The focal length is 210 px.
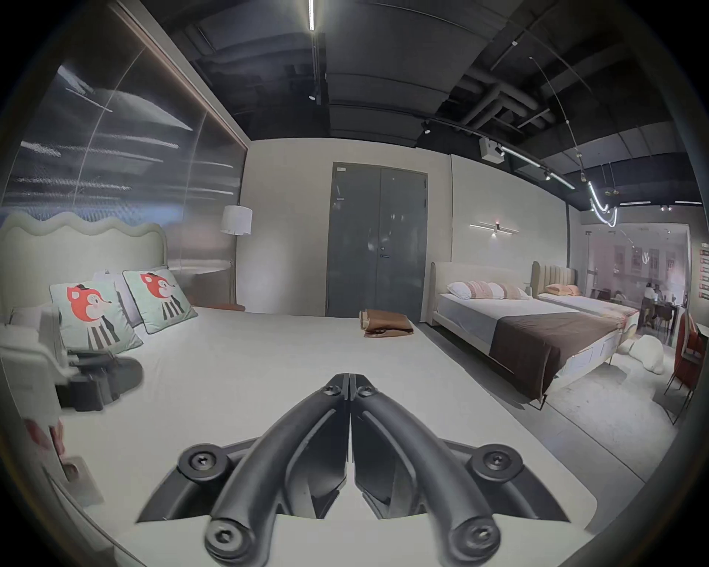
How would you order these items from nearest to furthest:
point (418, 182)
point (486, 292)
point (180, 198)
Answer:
point (180, 198) → point (486, 292) → point (418, 182)

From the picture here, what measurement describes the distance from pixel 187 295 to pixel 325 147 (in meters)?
2.676

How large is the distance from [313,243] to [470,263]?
8.084 feet

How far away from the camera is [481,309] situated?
73.02 inches

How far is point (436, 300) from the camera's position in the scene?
2856mm

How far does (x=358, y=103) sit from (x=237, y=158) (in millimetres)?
1835

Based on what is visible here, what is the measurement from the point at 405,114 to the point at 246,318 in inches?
108.85

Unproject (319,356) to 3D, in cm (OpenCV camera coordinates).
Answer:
(-13.9, 29.0, 80.7)

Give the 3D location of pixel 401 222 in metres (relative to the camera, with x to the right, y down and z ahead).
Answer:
(0.676, -0.897, 2.917)

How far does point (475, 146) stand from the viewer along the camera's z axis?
283.2 cm

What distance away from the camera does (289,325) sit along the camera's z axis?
3.759ft

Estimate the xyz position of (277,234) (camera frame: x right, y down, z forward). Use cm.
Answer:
(-109.0, -70.0, 278.2)

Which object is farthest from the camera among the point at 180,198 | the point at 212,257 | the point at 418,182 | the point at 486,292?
the point at 418,182

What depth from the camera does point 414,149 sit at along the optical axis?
278.3cm

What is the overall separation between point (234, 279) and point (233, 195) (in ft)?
3.969

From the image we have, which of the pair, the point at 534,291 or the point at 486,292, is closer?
the point at 486,292

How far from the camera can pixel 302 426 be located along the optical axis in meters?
0.065

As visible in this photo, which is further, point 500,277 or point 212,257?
point 500,277

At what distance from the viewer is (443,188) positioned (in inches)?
113.88

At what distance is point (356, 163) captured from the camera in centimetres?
275.3

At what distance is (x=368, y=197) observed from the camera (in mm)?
2836

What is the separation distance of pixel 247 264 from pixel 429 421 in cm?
298.6

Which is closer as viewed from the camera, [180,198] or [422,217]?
[180,198]
